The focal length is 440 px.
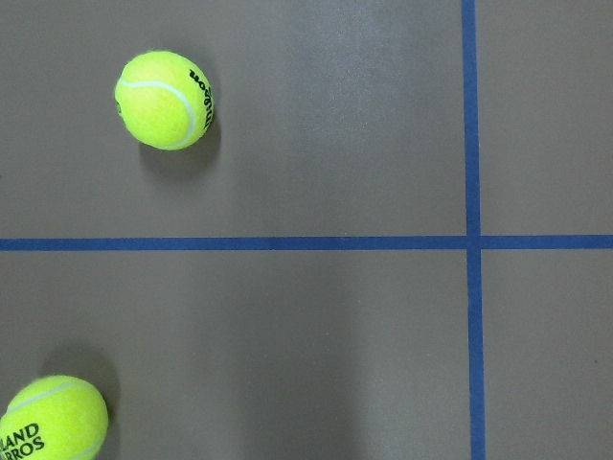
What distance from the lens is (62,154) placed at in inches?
14.42

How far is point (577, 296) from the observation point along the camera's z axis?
0.317m

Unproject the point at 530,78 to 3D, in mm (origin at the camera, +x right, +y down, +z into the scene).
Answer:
(167, -112, 330)

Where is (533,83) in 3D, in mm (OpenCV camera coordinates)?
(169, -108, 329)

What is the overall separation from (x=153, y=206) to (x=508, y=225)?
27.3 centimetres

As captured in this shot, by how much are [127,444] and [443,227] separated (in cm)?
29.7

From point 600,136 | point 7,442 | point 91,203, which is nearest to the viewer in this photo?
point 7,442

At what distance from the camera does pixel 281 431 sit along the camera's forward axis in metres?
0.334

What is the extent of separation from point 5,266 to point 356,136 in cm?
30.7

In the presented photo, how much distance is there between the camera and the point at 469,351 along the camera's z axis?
32.3 cm

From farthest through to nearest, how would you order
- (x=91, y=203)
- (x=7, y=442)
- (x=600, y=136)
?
1. (x=91, y=203)
2. (x=600, y=136)
3. (x=7, y=442)

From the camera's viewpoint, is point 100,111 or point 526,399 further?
point 100,111

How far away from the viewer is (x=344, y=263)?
0.336 meters

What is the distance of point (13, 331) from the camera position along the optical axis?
1.185 ft

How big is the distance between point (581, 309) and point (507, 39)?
206 mm

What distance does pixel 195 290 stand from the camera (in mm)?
347

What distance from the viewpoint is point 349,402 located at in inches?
12.98

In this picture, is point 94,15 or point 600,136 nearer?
point 600,136

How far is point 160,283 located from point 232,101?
15.6cm

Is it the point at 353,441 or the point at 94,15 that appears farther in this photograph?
the point at 94,15

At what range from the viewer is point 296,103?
34.8cm

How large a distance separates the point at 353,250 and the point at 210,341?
132 mm

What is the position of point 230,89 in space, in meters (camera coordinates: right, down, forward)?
(-0.061, -0.111, 0.354)
